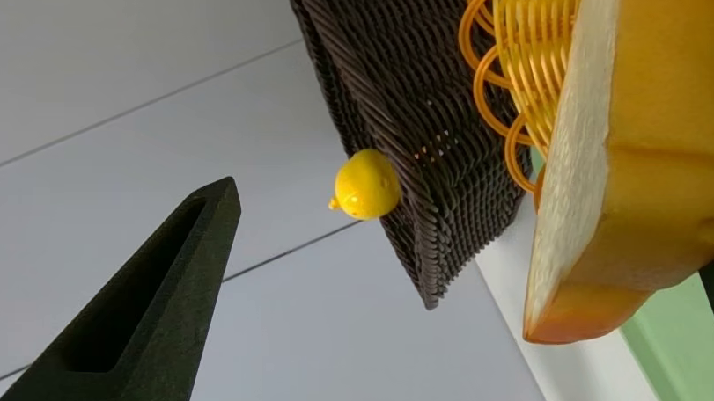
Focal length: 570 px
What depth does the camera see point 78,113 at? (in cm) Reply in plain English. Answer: The distance from the camera to point 78,113 is 43.6cm.
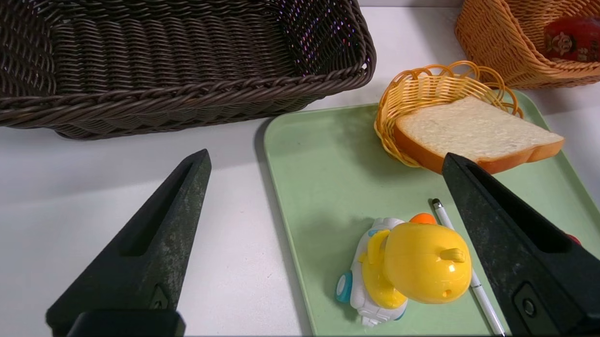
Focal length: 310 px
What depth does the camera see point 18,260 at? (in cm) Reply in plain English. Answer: The distance from the camera to point 18,260 is 23.3cm.
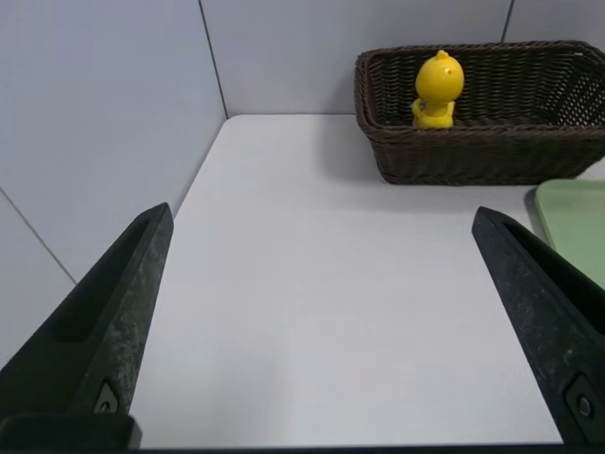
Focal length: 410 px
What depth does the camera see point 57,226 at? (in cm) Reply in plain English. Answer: The distance from the camera to point 57,226 is 33.2cm.
